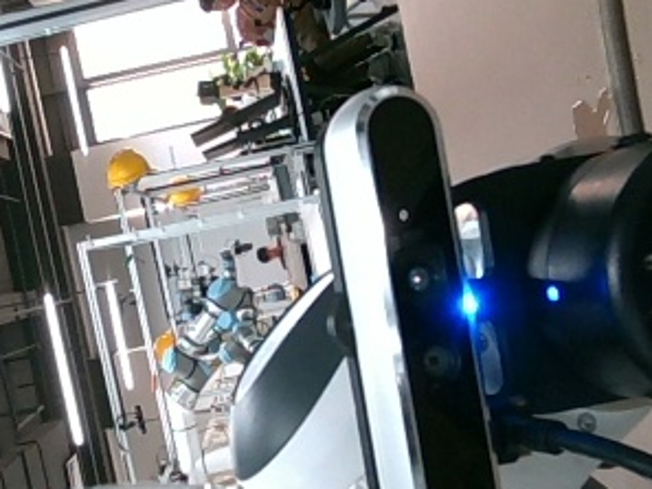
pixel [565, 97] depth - 84.4 cm
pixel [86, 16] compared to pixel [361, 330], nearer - pixel [361, 330]
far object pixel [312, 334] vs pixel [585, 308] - pixel [312, 334]
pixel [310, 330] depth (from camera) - 30.9 cm
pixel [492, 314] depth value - 24.7 cm
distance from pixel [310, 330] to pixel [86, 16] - 124.1 cm
